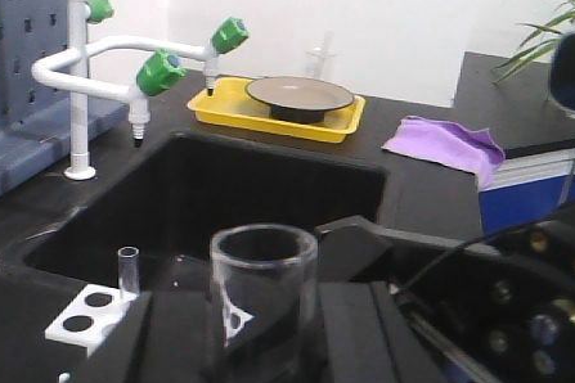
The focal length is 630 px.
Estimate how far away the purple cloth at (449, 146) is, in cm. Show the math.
Real span ≈ 21.1 cm
Edges: (400, 125), (499, 167)
Apparent span = √((499 − 400)² + (167 − 125)²) = 108 px
Distance from the camera = focal length × real span / apparent span = 630 × 21.1 / 108 = 123.1 cm
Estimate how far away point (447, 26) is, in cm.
139.9
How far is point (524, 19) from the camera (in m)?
2.216
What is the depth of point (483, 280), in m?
0.204
